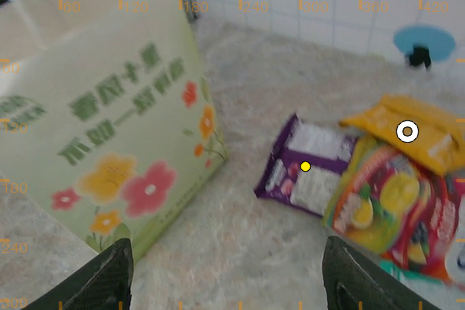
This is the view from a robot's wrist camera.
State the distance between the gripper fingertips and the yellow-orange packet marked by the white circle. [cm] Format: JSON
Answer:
{"result_cm": 32.1}
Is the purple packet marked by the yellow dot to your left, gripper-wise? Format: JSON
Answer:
{"result": false}
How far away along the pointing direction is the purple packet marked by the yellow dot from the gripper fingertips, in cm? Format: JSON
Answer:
{"result_cm": 24.5}
